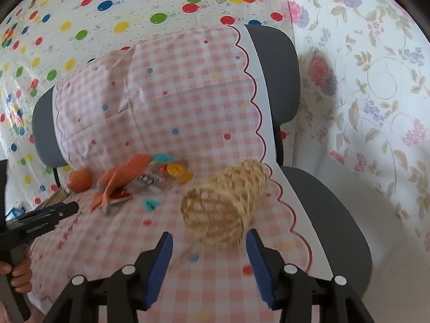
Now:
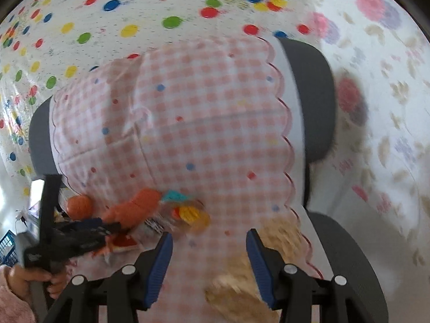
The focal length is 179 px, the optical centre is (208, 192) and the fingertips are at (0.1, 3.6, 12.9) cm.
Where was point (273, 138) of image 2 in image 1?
[243, 104]
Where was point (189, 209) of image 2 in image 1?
[176, 166]
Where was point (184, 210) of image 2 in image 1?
[171, 167]
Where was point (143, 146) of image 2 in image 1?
[136, 118]
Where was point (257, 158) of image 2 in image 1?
[230, 121]
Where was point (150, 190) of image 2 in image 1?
[142, 155]
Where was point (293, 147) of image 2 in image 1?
[261, 110]
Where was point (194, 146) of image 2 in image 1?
[177, 115]
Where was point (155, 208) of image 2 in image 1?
[146, 167]
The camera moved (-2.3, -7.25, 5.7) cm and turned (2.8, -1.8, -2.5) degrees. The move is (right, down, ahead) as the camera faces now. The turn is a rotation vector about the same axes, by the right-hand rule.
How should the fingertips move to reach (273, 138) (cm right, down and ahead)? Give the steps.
Same point in image 1: (243, 104)
Lens distortion: too large to triangulate
Depth by eye ≈ 29.3 cm
Right of the camera ≈ 11.6 cm
Down from the camera ≈ -9.6 cm
Offset = (right, down, depth) − fingertips = (11.6, -9.6, 29.3) − (0.1, 3.6, 12.9) = (11.5, -13.2, 16.4) cm
If I closed now, would that point be between the fingertips? no
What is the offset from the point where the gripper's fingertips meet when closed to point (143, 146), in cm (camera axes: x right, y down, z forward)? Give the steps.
Same point in image 1: (136, 118)
Lens distortion: too large to triangulate
Depth by eye ≈ 31.6 cm
Right of the camera ≈ -12.4 cm
Down from the camera ≈ -8.7 cm
Offset = (right, down, depth) − fingertips = (-12.4, -8.7, 31.6) − (0.1, 3.6, 12.9) = (-12.5, -12.3, 18.7) cm
If I closed now, would that point be between the fingertips? no
